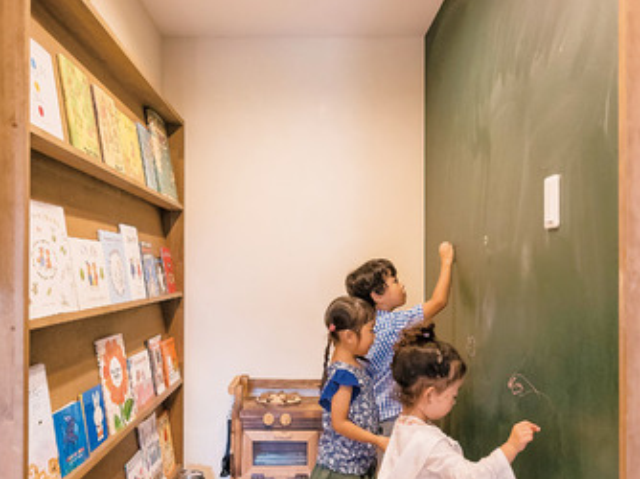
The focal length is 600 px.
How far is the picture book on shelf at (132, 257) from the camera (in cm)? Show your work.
Edges: (127, 224), (139, 299)
Physical size ~ 31.2 cm
Size in the image = sqrt((139 - 127)**2 + (299 - 224)**2) = 76 px
Depth = focal length * physical size / size in the image = 600 * 31.2 / 76 = 246.3 cm
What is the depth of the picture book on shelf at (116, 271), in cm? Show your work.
Edges: (109, 231), (122, 302)
Physical size ~ 26.8 cm
Size in the image = sqrt((122 - 109)**2 + (302 - 231)**2) = 72 px
Depth = focal length * physical size / size in the image = 600 * 26.8 / 72 = 223.3 cm
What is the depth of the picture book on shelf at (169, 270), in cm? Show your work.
Edges: (164, 246), (172, 294)
Physical size ~ 25.4 cm
Size in the image = sqrt((172 - 164)**2 + (294 - 246)**2) = 49 px
Depth = focal length * physical size / size in the image = 600 * 25.4 / 49 = 311.0 cm
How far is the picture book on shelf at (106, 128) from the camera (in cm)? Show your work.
Edges: (103, 88), (114, 170)
Physical size ~ 29.9 cm
Size in the image = sqrt((114 - 103)**2 + (170 - 88)**2) = 83 px
Depth = focal length * physical size / size in the image = 600 * 29.9 / 83 = 216.1 cm
